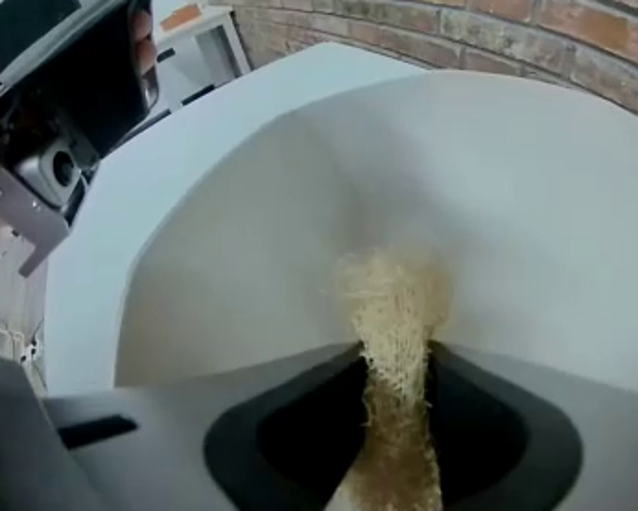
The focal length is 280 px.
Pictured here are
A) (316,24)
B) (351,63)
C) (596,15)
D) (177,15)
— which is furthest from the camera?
(177,15)

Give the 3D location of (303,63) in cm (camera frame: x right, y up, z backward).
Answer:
(-4.8, 36.5, -46.9)

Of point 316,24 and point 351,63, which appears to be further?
point 316,24

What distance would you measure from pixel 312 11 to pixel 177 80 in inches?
79.02

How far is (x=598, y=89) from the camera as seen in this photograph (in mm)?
203

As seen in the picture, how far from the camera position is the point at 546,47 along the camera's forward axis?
230mm

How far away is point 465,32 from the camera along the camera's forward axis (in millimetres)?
329

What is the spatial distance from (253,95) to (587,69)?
0.53m

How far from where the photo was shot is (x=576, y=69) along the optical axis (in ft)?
0.70

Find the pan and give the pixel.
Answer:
[598, 231]

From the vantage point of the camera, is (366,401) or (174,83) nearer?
(366,401)

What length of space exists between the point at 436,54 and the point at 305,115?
1.472 ft

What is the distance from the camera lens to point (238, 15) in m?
1.28

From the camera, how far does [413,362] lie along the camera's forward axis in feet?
0.33

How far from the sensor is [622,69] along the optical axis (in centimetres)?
15.8

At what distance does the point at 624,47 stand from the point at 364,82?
14.68 inches

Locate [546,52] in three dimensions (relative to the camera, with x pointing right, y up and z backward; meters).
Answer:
(0.307, 0.282, -0.236)

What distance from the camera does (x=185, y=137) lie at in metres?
0.42
